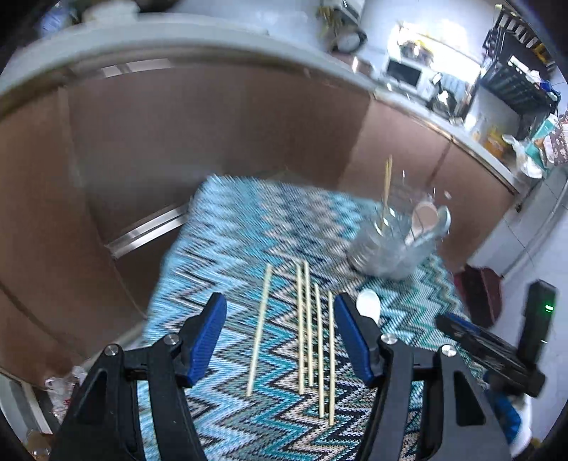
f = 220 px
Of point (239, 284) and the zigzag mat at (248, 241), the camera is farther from the zigzag mat at (248, 241).
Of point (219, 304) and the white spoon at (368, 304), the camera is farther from the white spoon at (368, 304).
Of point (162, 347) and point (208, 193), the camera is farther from point (208, 193).
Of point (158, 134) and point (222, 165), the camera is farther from point (222, 165).
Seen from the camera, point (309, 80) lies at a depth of 48.1 centimeters.
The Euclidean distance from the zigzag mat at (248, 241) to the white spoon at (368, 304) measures 21.7 centimeters.
